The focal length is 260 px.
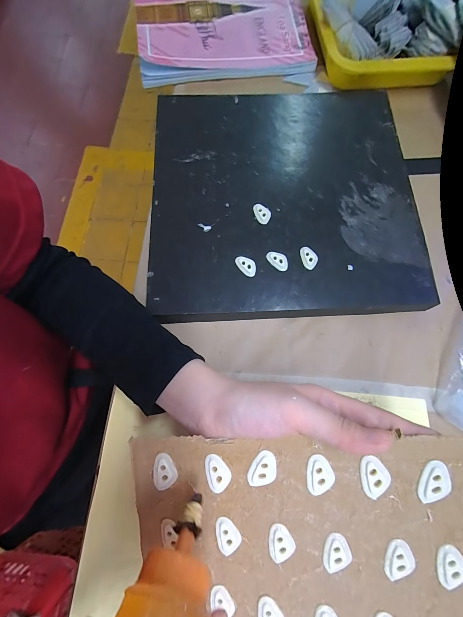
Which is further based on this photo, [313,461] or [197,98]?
[197,98]

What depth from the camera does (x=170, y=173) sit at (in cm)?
30.9

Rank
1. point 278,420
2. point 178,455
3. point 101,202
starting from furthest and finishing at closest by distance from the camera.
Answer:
point 101,202, point 178,455, point 278,420

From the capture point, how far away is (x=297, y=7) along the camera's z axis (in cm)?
38.2

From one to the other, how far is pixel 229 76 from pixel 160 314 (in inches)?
13.87

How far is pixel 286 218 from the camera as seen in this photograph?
29.7 centimetres

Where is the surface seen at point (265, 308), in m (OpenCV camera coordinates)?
(0.034, 0.000, 0.268)

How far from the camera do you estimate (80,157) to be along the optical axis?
1.16m

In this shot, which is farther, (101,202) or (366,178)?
(101,202)

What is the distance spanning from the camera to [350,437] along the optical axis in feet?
0.48

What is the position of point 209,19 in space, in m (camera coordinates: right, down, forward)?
(-0.031, -0.403, 0.366)

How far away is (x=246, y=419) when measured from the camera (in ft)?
0.54

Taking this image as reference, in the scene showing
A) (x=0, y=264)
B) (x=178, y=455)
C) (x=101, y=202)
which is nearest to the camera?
(x=178, y=455)

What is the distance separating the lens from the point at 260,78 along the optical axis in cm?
36.8

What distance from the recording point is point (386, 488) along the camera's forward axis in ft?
0.52

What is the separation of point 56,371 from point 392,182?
42.8cm

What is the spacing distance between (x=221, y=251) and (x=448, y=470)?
9.69 inches

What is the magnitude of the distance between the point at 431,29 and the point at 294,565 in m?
0.58

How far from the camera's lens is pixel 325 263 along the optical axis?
282mm

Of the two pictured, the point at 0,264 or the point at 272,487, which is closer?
the point at 272,487

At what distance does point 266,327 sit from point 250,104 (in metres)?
0.29

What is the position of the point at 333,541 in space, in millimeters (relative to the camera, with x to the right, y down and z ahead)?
(64, 147, 166)

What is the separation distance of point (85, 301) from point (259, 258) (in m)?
0.18
